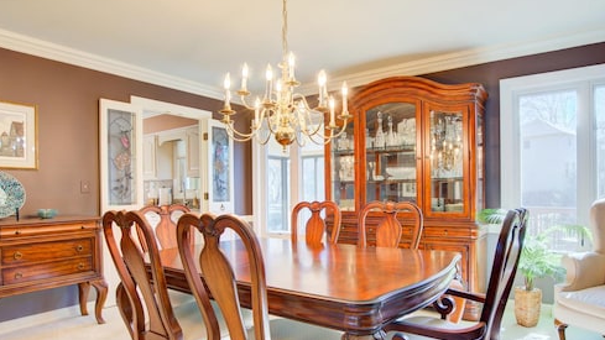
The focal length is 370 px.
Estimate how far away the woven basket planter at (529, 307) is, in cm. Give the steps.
Opposite edges: (525, 288), (525, 327)
Actual span ~ 31.5 cm
Span in pixels = 327 - 288 = 39 px
Depth = focal length * actual span / span in pixels = 370 * 31.5 / 39 = 298.8 cm
